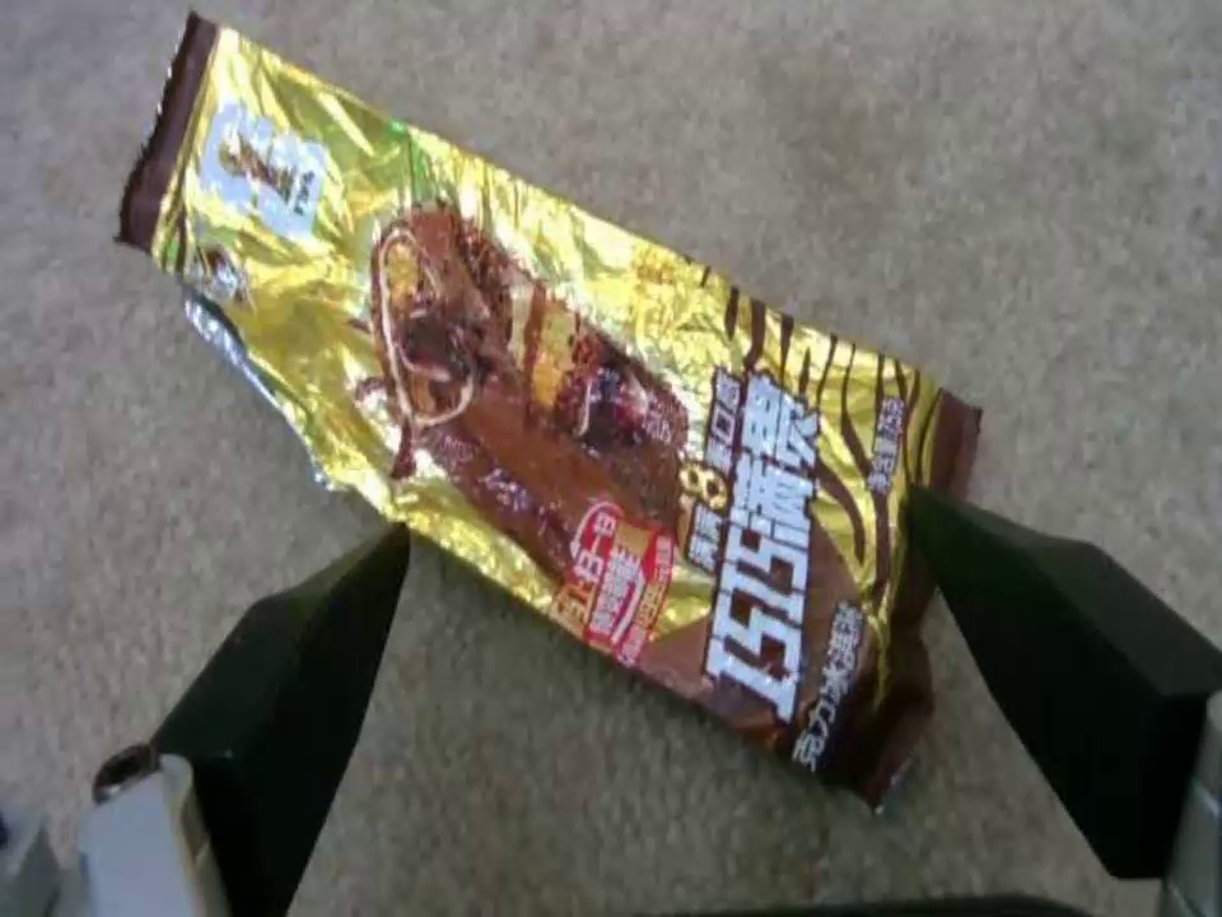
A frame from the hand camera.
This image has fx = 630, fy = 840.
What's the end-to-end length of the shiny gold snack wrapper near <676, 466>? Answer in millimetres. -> Roughly 202 millimetres at its longest.
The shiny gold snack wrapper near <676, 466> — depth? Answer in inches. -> Roughly 5 inches from the viewpoint.
